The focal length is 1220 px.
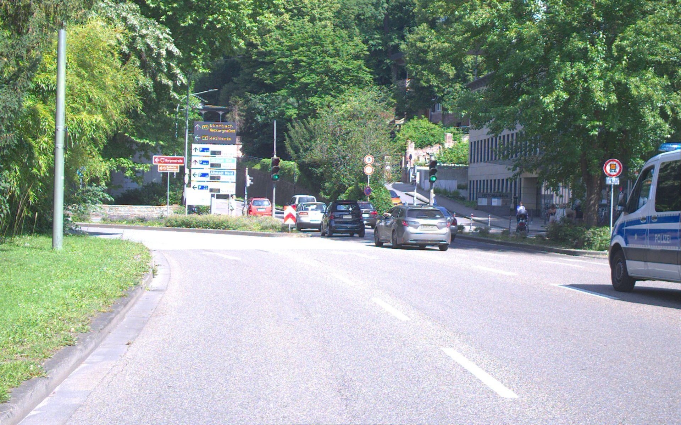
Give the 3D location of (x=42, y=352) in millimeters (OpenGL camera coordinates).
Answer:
(-2555, -1240, -10479)

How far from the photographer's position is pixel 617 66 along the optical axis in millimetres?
37833

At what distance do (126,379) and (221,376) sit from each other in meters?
0.81

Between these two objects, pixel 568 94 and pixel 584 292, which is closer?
pixel 584 292

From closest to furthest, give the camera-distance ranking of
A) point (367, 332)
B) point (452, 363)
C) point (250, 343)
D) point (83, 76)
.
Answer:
point (452, 363)
point (250, 343)
point (367, 332)
point (83, 76)

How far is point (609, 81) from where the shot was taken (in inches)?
1463

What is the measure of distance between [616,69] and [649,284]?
65.8 feet

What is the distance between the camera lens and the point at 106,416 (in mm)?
8342

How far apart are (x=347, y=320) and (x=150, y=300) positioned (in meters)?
3.63

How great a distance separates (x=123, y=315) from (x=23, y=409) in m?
6.10

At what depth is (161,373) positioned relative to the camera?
10273 mm

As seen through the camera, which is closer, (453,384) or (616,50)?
(453,384)

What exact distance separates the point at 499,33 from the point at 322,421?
35.5 meters

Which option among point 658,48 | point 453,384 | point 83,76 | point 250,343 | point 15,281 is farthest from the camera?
point 658,48

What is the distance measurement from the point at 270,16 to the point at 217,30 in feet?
14.2

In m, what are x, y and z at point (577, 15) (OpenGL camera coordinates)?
(7.63, 6.09, -38.71)

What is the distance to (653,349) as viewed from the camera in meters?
12.2

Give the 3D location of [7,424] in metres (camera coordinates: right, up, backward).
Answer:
(-2.05, -1.34, -7.56)

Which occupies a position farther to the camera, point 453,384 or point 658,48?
point 658,48

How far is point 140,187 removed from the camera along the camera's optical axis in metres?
79.5

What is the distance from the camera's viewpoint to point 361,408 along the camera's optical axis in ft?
28.7

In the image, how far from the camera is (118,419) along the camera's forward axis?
324 inches

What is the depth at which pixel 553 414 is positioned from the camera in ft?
27.7
